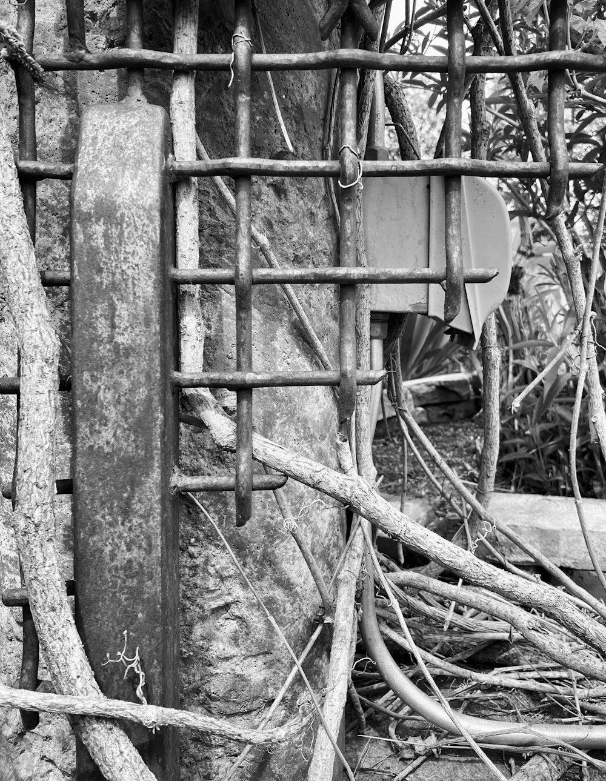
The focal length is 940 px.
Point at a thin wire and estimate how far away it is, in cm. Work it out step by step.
Position in the image: (233, 53)
Edges: (227, 88), (240, 34)
Apparent size = √((240 - 227)² + (88 - 34)²) = 56 px
Actual size ≈ 3.8 cm
Depth = focal length × actual size / apparent size = 940 × 3.8 / 56 = 63.8 cm
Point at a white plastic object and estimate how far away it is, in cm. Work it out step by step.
Position in the image: (425, 243)
Edges: (364, 184), (503, 299)
Apparent size = √((503 - 364)² + (299 - 184)²) = 180 px
Actual size ≈ 15.7 cm
Depth = focal length × actual size / apparent size = 940 × 15.7 / 180 = 82.0 cm
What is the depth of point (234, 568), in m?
0.771
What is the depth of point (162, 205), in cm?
64.1
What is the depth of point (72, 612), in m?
0.646
